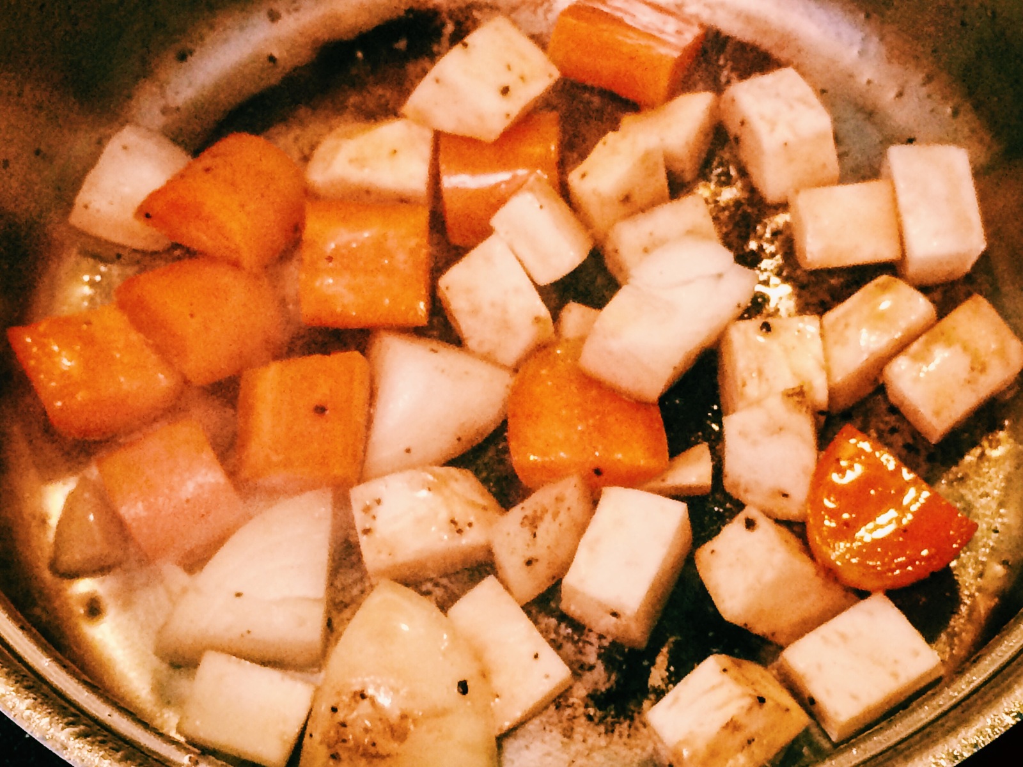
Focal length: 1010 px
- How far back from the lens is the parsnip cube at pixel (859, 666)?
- The depth is 15.3 cm.
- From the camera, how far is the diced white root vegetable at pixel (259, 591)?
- 16.5 cm.
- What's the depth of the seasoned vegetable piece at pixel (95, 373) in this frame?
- About 17.4 cm.
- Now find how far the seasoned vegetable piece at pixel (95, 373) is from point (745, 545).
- I'd say 11.3 cm.
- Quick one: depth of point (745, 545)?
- 16.3 cm.
